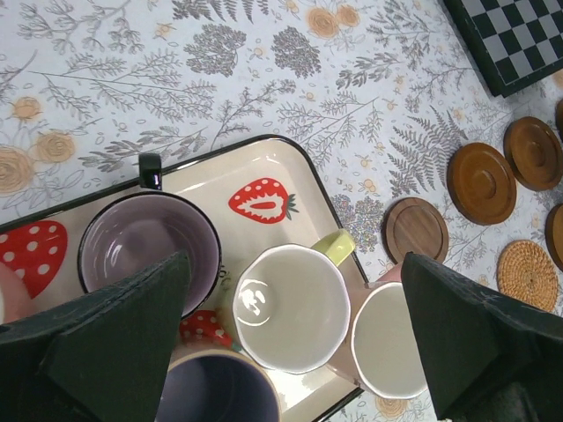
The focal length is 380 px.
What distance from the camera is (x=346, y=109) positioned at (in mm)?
437

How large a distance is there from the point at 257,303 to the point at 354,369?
0.117 metres

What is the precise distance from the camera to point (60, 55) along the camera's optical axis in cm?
34.5

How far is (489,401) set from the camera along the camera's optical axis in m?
0.081

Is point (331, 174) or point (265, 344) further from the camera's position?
point (331, 174)

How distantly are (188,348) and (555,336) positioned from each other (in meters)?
0.222

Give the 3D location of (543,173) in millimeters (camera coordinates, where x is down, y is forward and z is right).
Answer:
(-53, 521, 375)

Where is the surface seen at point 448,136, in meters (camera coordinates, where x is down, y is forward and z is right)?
(-0.096, 0.482, 0.217)

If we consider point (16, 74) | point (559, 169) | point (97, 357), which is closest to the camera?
point (97, 357)

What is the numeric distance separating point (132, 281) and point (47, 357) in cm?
4.1

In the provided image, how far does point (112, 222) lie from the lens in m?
0.264

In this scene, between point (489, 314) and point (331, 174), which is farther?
point (331, 174)

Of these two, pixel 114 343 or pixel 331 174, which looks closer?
pixel 114 343

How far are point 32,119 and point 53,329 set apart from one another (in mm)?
319

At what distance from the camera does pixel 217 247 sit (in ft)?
0.874

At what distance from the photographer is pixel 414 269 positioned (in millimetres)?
133

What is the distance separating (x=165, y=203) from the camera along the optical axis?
27.5 centimetres

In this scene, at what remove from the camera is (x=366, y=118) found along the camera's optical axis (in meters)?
0.443

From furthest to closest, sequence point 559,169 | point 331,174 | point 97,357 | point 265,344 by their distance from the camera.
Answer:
point 559,169
point 331,174
point 265,344
point 97,357

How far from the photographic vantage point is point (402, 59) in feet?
1.580

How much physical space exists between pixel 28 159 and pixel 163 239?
12.6cm

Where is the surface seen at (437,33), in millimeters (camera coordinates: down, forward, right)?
(-247, 514, 216)

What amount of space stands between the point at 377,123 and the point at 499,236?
22.0 cm
